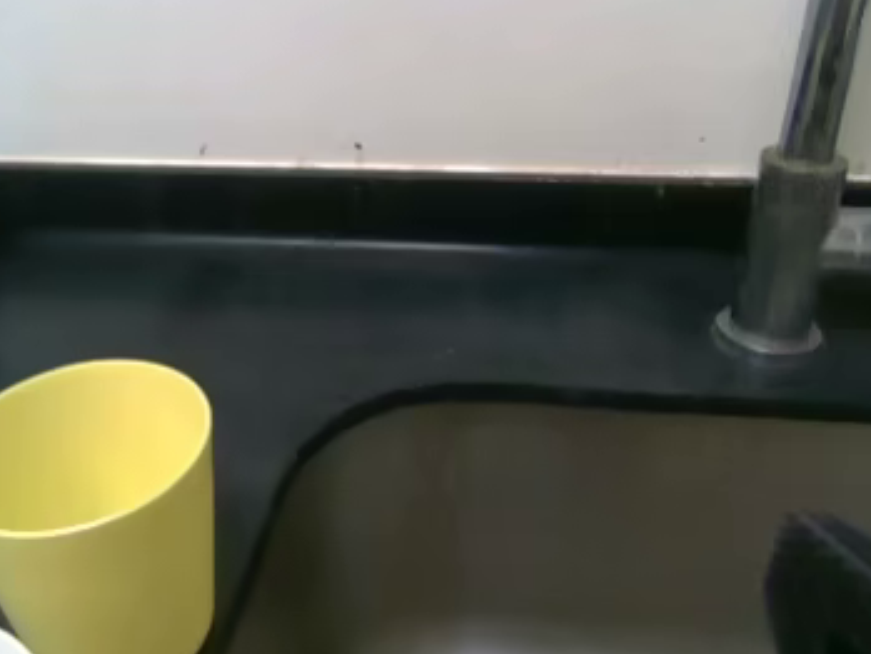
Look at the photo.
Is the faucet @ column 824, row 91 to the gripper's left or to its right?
Right, no doubt.

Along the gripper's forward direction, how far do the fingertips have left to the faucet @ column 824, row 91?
Estimated 267 mm.

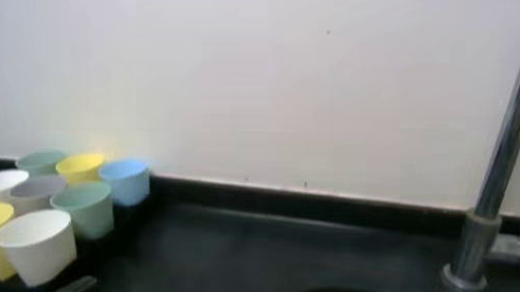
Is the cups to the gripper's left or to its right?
Left, no doubt.

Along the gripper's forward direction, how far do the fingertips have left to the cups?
Estimated 215 mm.

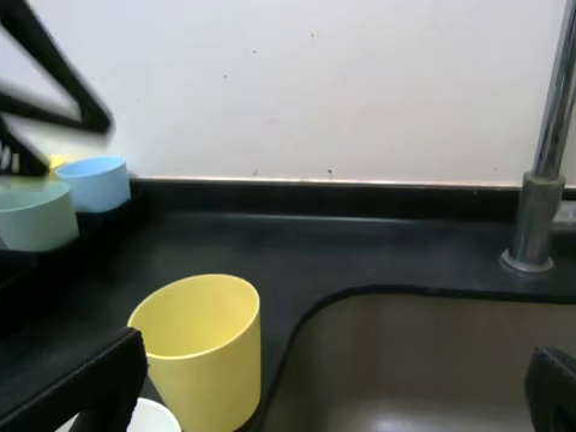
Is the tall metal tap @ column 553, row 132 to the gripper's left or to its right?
Right, no doubt.

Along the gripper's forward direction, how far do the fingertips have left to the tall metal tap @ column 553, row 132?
Estimated 268 mm.

